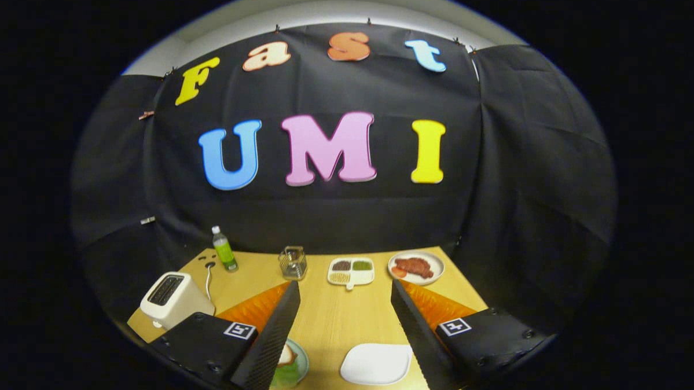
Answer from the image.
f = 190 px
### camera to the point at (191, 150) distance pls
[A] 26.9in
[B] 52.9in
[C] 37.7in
[A] 26.9in

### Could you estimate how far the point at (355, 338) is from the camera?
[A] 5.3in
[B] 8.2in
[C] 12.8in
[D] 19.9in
[C] 12.8in

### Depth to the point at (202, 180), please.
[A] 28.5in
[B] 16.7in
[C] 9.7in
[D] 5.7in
[A] 28.5in

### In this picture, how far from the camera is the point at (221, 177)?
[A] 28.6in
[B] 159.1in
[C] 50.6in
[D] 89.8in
[A] 28.6in

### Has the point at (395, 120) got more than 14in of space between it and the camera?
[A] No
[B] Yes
[B] Yes

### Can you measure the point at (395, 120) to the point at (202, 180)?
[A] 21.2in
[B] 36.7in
[B] 36.7in

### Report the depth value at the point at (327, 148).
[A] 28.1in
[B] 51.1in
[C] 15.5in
[A] 28.1in

